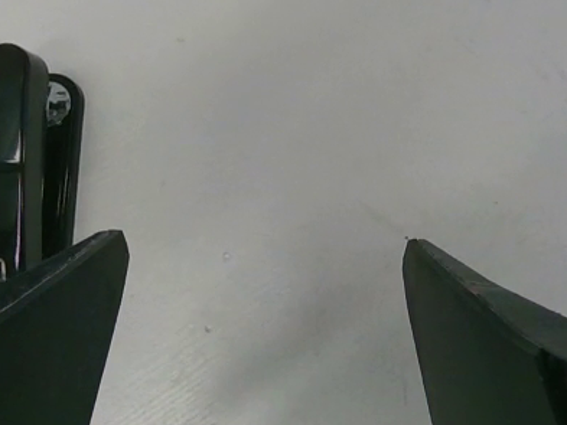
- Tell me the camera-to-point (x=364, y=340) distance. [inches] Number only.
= 11.4
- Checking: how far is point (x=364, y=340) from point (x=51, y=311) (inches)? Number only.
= 8.2
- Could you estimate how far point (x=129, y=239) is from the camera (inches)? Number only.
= 12.1
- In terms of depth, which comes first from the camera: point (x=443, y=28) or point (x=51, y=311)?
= point (x=51, y=311)
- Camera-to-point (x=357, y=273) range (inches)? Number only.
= 11.7
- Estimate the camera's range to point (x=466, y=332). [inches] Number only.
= 3.9
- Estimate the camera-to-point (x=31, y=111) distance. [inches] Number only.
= 10.7
